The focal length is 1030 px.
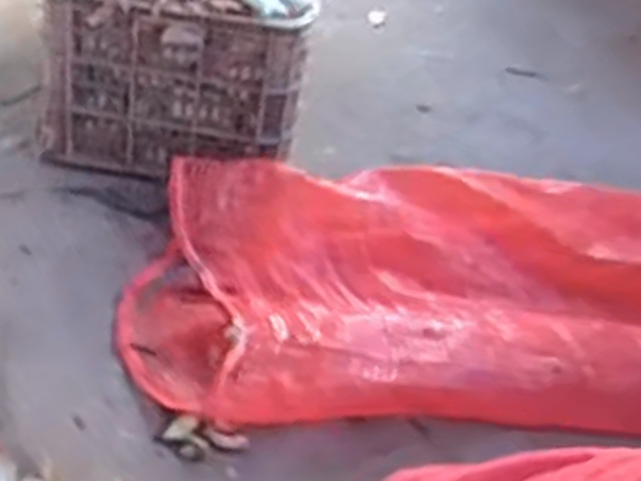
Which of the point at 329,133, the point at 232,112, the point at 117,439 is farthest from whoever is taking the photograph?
the point at 329,133

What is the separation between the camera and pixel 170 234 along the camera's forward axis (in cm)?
126.8

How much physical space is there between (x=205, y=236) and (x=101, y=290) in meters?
0.145

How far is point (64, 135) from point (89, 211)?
0.380 ft

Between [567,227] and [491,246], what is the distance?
114mm

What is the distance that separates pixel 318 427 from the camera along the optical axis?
1.117 m

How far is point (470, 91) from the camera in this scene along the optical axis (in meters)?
1.766

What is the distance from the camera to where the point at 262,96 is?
1285mm

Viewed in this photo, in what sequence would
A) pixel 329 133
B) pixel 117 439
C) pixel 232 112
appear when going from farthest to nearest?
pixel 329 133
pixel 232 112
pixel 117 439

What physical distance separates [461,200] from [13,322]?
59.5cm

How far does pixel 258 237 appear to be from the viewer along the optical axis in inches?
49.49

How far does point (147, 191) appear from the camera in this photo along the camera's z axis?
1337mm

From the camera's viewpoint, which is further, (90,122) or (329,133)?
(329,133)

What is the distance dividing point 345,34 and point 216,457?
92.2 centimetres

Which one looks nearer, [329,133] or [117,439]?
[117,439]

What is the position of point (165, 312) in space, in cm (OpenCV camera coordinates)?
(-18.1, 8.3, 118.4)

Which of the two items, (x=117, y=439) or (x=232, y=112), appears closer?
(x=117, y=439)

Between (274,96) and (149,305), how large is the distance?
0.307 meters

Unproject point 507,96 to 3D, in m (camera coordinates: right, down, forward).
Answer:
(0.300, -0.237, 1.730)

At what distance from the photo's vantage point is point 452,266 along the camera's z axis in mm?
1313

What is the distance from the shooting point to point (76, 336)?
1.150 meters

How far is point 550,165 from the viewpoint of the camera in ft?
5.850

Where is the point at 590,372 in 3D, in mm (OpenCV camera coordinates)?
(290, 142, 1200)
